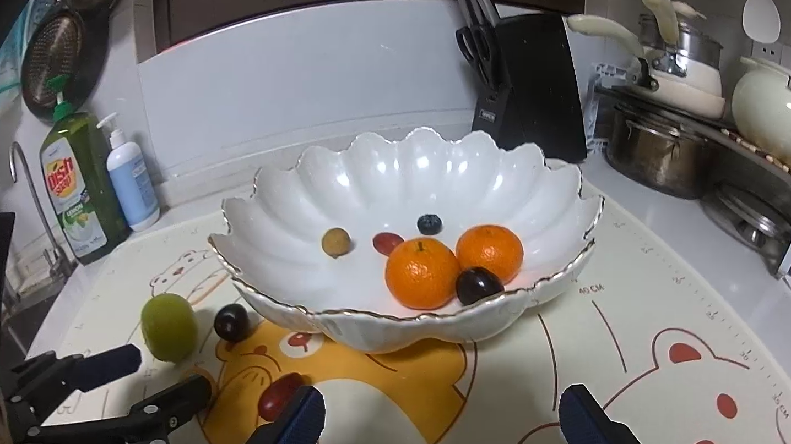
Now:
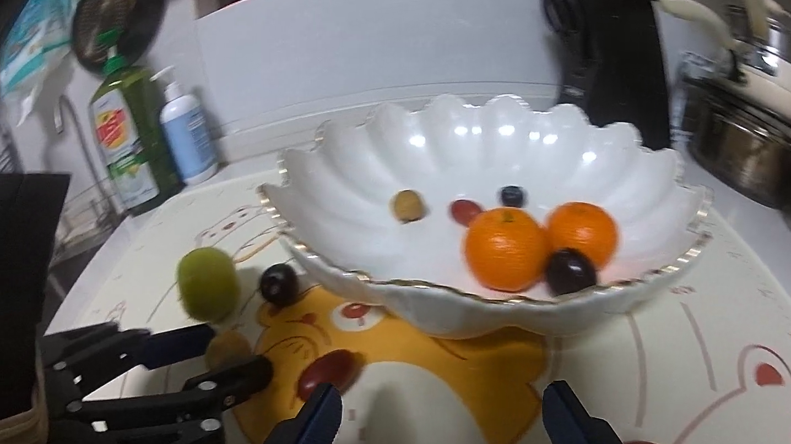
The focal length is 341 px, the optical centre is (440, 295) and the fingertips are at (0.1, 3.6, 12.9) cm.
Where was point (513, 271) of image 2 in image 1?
[428, 292]
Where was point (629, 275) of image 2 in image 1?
[523, 285]
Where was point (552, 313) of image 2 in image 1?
[453, 323]
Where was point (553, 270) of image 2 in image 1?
[462, 288]
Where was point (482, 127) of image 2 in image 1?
[401, 162]
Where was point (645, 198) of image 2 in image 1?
[549, 213]
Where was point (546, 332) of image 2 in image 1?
[459, 340]
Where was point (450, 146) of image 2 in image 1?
[372, 183]
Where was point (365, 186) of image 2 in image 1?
[299, 227]
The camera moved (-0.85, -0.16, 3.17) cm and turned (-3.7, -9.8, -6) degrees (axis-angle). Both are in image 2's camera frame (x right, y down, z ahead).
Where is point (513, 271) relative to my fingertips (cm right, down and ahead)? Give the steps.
In image 1: (428, 292)
Lens distortion: small
With the camera's turn undone = (428, 292) rotated by (3.7, 9.8, 6) degrees = (488, 272)
Disparity in x = 488 - 513 = -25 px
Pixels from centre = 488 - 440 = 48 px
Depth = (focal length · move right - pixels from centre · move ahead) / disparity = (341 · (-0.85) - 48 · 3.17) / (-25) = (-289.85 - 152.16) / (-25) = -442.01 / (-25) = 17.7 cm
Right of the camera = (x - centre x) · depth / focal length = (513 - 440) · 17.7 / 341 = 3.8 cm
Down from the camera = (y - centre y) · depth / focal length = (271 - 295) · 17.7 / 341 = -1.2 cm
From the fingertips = (right, down, depth) - fingertips = (3.8, -1.2, 17.7) - (0.1, 3.6, 12.9) = (3.7, -4.8, 4.8) cm
Is that point where the fingertips would close? no
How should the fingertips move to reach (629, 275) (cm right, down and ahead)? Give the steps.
In image 1: (523, 285)
Lens distortion: too large to triangulate
Depth by eye ≈ 16.7 cm
Right of the camera ≈ 10.4 cm
Down from the camera ≈ -1.1 cm
From the fingertips = (right, down, depth) - fingertips = (10.4, -1.1, 16.7) - (0.1, 3.6, 12.9) = (10.3, -4.7, 3.8) cm
Is that point where the fingertips would close? no
